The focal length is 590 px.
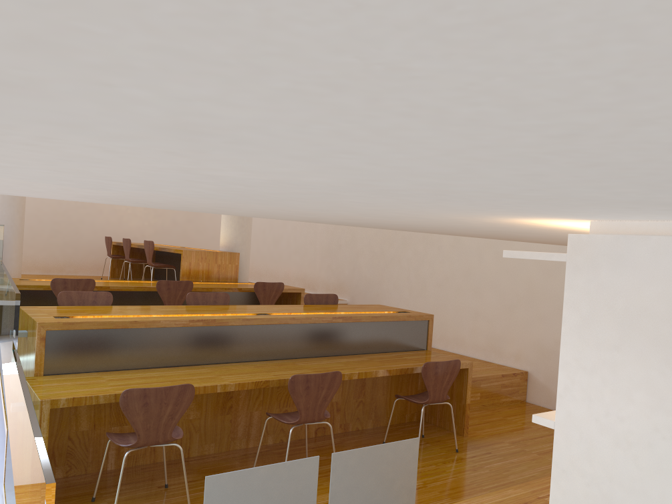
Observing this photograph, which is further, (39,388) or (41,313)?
(41,313)

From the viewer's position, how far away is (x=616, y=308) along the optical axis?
107 centimetres

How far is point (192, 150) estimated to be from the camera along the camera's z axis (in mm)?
555

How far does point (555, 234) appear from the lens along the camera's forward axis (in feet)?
6.23

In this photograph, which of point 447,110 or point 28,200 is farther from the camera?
point 28,200

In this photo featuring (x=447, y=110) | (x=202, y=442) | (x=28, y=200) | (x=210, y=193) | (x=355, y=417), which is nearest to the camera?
(x=447, y=110)

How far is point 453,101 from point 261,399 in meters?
4.13

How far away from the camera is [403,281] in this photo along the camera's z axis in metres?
7.69

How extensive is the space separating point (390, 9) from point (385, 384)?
4.87 meters

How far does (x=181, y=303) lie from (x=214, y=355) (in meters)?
2.19

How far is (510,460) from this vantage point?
14.0 feet

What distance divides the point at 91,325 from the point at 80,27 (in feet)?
12.0

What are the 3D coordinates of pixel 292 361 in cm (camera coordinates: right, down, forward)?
(-32, 80, 431)

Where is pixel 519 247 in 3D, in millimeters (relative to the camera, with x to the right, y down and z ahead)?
(1931, -46, 6243)

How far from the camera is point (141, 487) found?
3419 millimetres

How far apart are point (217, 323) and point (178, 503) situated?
120 centimetres

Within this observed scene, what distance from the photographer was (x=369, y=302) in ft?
27.0

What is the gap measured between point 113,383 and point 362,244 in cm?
538

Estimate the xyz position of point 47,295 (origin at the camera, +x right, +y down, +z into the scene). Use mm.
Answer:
(-3056, 464, 6272)

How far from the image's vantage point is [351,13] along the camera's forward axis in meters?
0.20

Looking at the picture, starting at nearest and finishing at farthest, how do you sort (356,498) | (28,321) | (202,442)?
1. (356,498)
2. (28,321)
3. (202,442)

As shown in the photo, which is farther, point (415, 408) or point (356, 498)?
point (415, 408)

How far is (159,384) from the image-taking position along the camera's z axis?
3420mm
